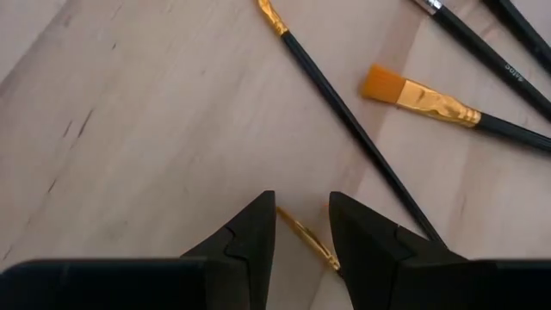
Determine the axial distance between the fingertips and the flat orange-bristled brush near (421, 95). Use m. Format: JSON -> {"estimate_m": 0.032}
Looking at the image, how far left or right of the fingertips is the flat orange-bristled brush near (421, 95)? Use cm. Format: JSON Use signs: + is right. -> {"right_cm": 5.5}
